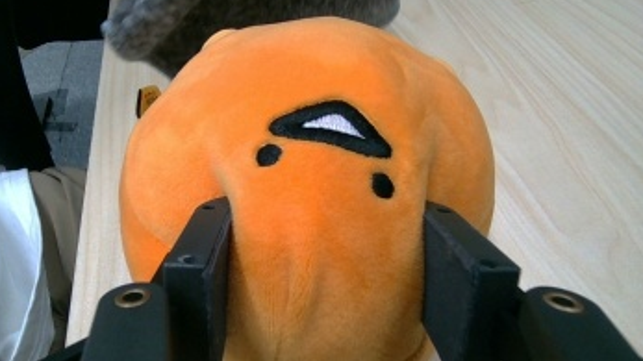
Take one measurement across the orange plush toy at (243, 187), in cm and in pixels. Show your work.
Real size: about 7.6 cm
Opposite edges: (133, 137), (421, 269)
Size in pixels = sqrt((421 - 133)^2 + (269 - 137)^2) = 317 px
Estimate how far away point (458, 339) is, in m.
0.072
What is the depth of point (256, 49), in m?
0.100
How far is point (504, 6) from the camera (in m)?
0.306
